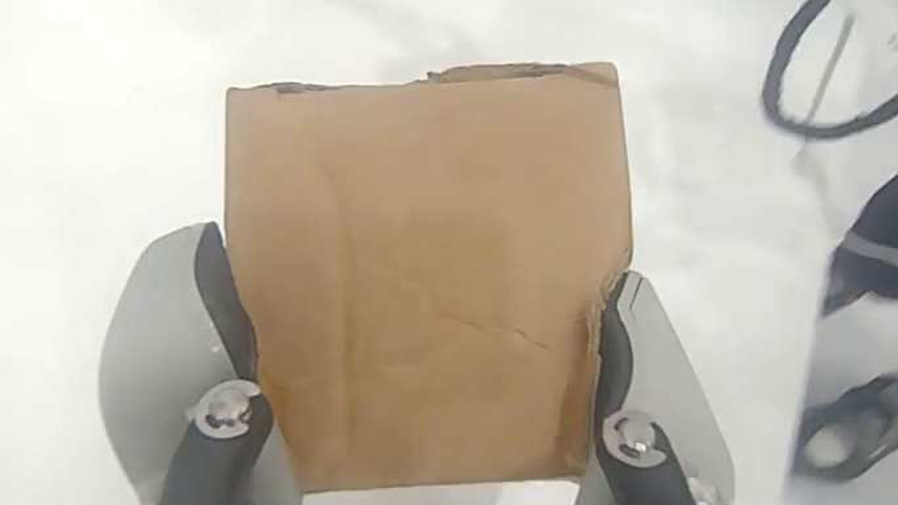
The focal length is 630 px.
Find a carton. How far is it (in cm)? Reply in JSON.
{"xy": [428, 227], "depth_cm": 12.2}
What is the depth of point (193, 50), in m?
0.296
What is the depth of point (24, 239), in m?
0.238
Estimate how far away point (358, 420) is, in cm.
12.2
